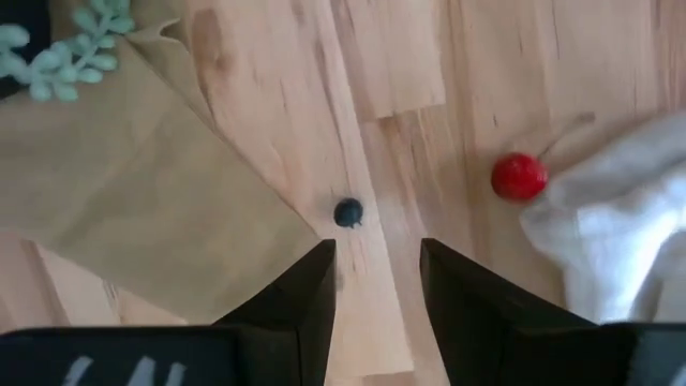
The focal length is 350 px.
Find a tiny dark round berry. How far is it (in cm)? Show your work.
Location: (347, 212)
Edges: (333, 212), (363, 212)
Size in pixels = 363 − 333 = 30 px
Real size ≈ 1.5 cm
Depth = focal length × real size / size in pixels = 350 × 1.5 / 30 = 17.5 cm
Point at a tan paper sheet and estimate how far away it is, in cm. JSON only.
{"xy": [128, 204], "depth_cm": 19.9}
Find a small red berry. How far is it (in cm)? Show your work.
Location: (519, 176)
Edges: (519, 152), (519, 202)
Size in pixels = 202 − 152 = 50 px
Real size ≈ 2.2 cm
Depth = focal length × real size / size in pixels = 350 × 2.2 / 50 = 15.4 cm
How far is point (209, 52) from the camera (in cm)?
17.6
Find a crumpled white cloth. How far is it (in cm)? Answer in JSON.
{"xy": [611, 214], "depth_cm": 12.8}
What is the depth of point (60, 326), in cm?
23.4
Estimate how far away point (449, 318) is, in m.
0.081
